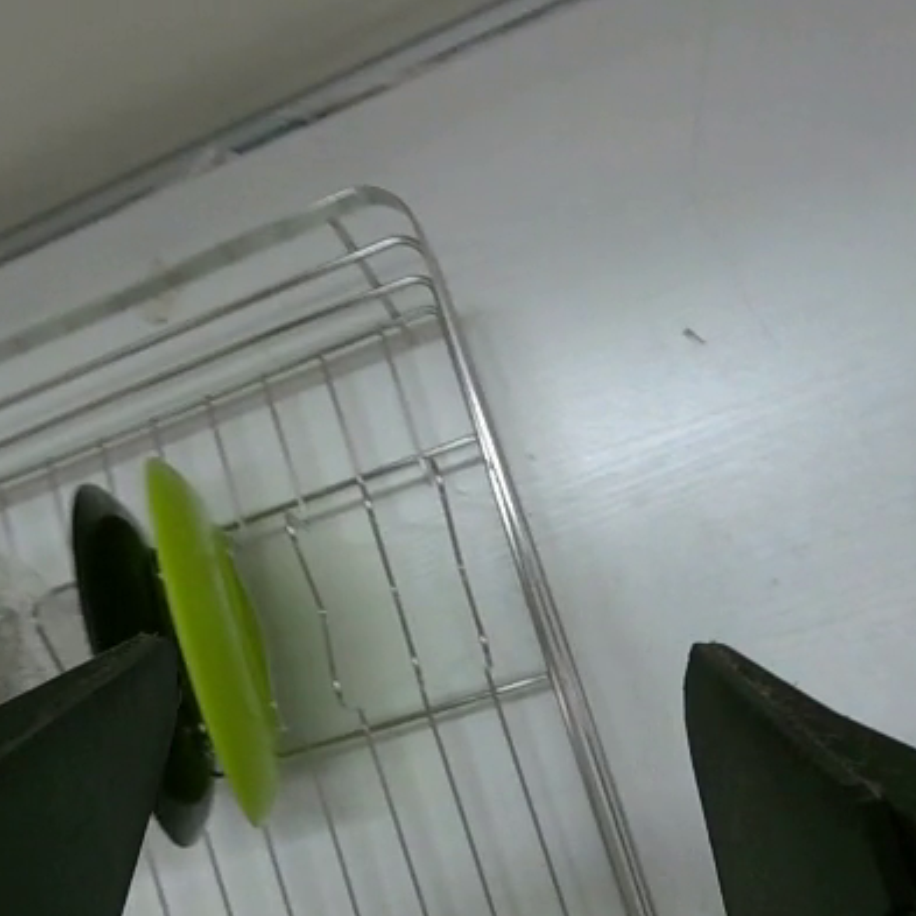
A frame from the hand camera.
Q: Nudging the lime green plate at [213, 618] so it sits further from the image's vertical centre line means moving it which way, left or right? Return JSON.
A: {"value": "left"}
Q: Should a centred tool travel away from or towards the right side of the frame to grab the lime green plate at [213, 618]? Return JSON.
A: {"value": "away from"}
